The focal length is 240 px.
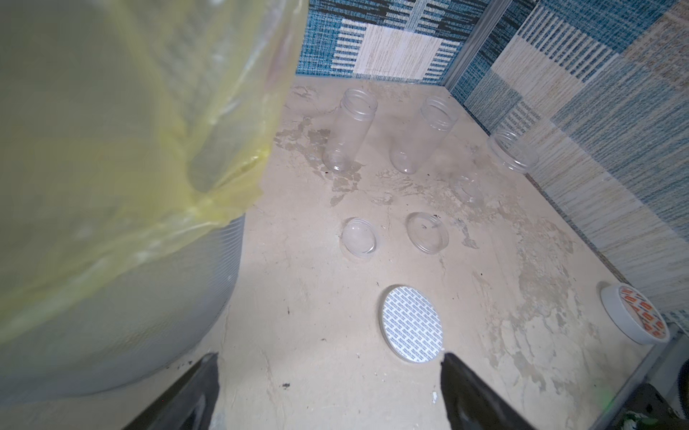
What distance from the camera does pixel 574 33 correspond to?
525 mm

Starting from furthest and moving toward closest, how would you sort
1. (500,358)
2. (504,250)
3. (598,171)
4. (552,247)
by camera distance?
(598,171)
(552,247)
(504,250)
(500,358)

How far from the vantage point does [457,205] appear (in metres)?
0.44

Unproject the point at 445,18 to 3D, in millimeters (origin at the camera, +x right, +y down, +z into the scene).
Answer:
(288, -458, 620)

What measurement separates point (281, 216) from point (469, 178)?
1.283ft

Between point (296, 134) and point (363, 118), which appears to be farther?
point (296, 134)

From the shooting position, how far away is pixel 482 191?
1.588ft

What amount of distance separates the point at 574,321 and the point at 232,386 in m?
0.51

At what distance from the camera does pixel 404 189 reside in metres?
0.42

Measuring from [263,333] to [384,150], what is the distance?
0.35 meters

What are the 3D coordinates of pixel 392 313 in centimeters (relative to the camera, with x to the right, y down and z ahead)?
(7.4, 12.3, 30.2)

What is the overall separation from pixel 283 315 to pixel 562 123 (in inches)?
28.49

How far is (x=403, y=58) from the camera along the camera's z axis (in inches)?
25.21

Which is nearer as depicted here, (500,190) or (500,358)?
(500,358)

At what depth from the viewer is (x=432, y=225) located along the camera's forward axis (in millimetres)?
402

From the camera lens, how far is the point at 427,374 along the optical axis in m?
0.28

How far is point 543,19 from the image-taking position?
568 mm
